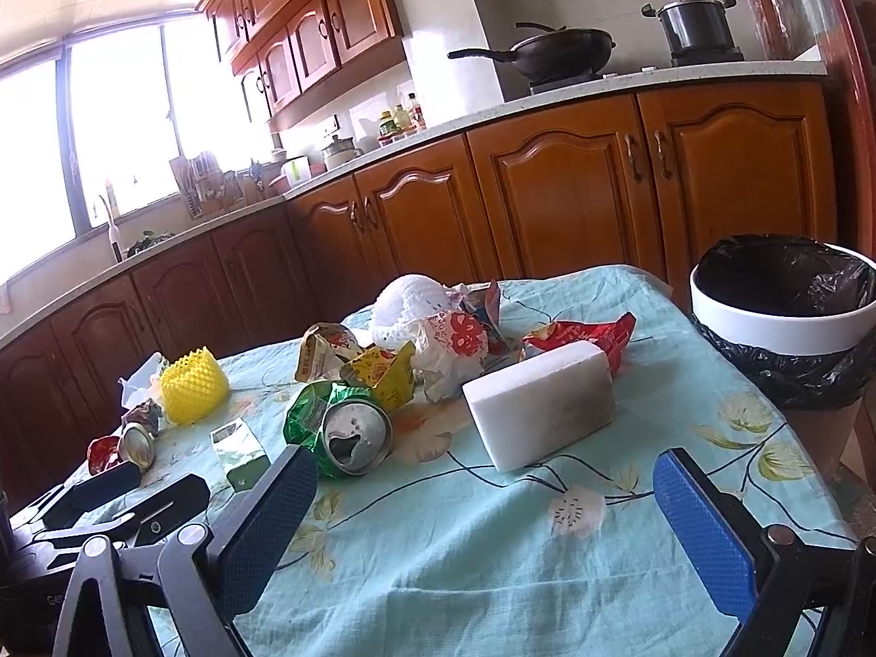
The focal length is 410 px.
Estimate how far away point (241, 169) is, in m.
1.630
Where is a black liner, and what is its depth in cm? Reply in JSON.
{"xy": [790, 308], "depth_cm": 35.7}
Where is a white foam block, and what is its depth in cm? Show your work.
Position in the image: (541, 400)
Endpoints: (478, 431), (612, 379)
Span in pixels = √((612 - 478)² + (431 - 379)²) = 144 px
Physical span ≈ 8.0 cm
Depth = focal length × physical span / span in pixels = 410 × 8.0 / 144 = 22.8 cm
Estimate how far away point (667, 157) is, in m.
0.775
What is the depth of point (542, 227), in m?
1.013
